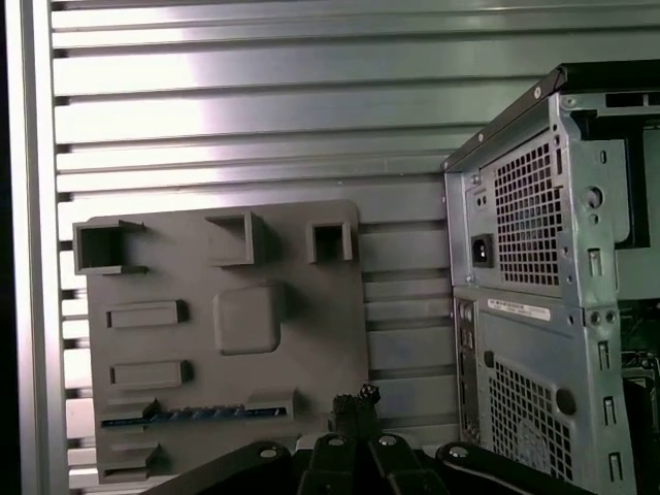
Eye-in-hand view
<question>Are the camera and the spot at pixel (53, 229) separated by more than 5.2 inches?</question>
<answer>Yes.</answer>
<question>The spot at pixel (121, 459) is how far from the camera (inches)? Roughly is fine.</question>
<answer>12 inches.</answer>
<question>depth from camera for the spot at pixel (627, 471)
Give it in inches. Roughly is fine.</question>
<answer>6 inches.</answer>
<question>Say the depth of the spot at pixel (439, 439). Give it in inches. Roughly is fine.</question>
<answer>13 inches.</answer>
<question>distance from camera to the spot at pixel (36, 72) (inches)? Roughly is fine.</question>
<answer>13 inches.</answer>
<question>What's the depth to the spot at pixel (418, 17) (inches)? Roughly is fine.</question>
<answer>13 inches.</answer>
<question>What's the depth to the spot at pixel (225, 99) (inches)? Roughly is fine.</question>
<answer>13 inches.</answer>
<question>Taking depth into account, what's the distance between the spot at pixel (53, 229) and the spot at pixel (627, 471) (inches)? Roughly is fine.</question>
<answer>16 inches.</answer>
